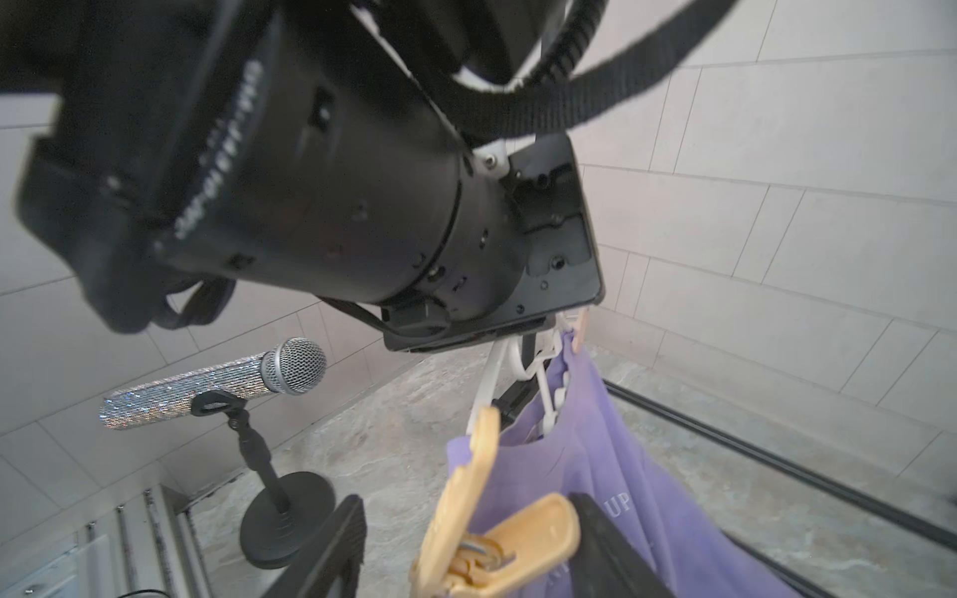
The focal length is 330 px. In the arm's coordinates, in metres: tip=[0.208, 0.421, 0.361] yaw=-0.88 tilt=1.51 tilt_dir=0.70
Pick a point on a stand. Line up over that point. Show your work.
Stand: at (285, 520)
Where the gripper would land: (465, 508)
Gap right in the image: about -0.251 m
Gap up in the image: about 0.191 m (as if seen from straight overhead; perspective puts the point's pixel below the landing spot)
Image right, in the arm's axes = (cos(yaw), sin(yaw)) = (cos(-0.88), sin(-0.88)) = (0.637, -0.771)
Image up, in the arm's axes = (-sin(yaw), cos(yaw)) = (0.771, 0.637)
Move = gap right * image right + gap up * image up = -0.251 * (0.637, -0.771) + 0.191 * (0.771, 0.637) = (-0.013, 0.315) m
Target = tip + move = (0.208, 0.421) + (-0.013, 0.315) = (0.195, 0.736) m
Length of the move = sqrt((-0.013)^2 + 0.315^2) = 0.315 m
Lined up before the move (within 0.02 m)? 0.315 >= 0.02, so no
